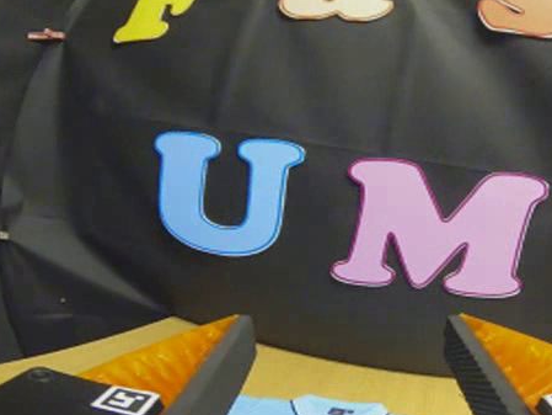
> How far away from the viewer does the spot at x=341, y=314 sit? Reply in plain English.
The distance between the lens and the spot at x=341, y=314 is 798 millimetres.
> How far away from the viewer does the spot at x=337, y=53 sit? Reply in plain English.
The distance between the lens and the spot at x=337, y=53 is 686 millimetres.
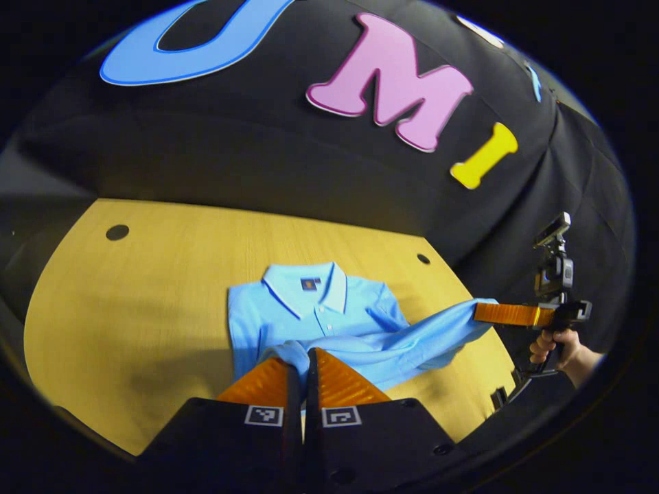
> How far away from the viewer does the spot at x=321, y=390 sit? Reply in plain English.
The distance between the lens and the spot at x=321, y=390 is 83 millimetres.
> How far away from the viewer does the spot at x=438, y=114 sit? Reply in plain English.
The distance between the lens and the spot at x=438, y=114 is 357 millimetres.
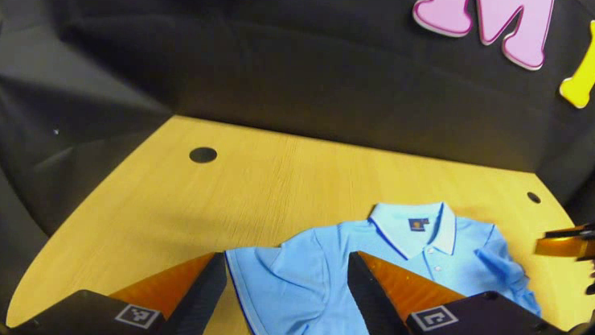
> How far away from the viewer does the spot at x=438, y=199 sit? Reply in plain English.
The distance between the lens and the spot at x=438, y=199 is 466 millimetres.
> How far away from the viewer does the spot at x=260, y=130 sit? Reply in plain English.
The distance between the lens and the spot at x=260, y=130 is 563 millimetres.
